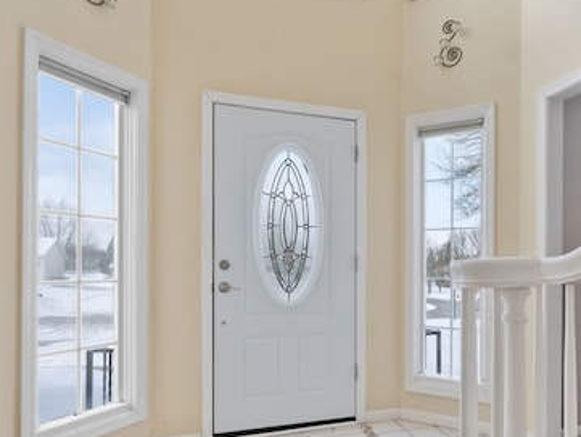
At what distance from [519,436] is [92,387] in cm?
238

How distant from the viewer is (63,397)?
2.45 meters

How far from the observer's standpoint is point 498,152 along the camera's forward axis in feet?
9.13

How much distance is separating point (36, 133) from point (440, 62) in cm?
236

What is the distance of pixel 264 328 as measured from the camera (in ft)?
9.70

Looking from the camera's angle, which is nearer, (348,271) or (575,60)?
(575,60)

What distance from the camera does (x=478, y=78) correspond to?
291cm

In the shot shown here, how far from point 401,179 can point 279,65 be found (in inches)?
43.3

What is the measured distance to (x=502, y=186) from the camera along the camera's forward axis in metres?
2.74

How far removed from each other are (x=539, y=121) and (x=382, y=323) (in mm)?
1615

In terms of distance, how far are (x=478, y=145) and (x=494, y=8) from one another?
83cm

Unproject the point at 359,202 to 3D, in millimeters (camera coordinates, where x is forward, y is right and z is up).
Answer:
(3174, 487, 103)

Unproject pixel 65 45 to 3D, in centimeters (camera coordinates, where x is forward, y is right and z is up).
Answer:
(251, -104, 80)

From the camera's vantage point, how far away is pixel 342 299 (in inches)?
121

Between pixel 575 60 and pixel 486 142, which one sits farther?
pixel 486 142

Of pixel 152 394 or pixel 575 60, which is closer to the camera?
pixel 575 60

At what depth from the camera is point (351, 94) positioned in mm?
3255

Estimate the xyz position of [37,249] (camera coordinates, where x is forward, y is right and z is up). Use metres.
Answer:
(2.35, -1.14, -0.16)

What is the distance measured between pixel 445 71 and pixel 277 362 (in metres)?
2.19

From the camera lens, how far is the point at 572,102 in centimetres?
282

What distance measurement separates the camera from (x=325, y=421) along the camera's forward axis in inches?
116
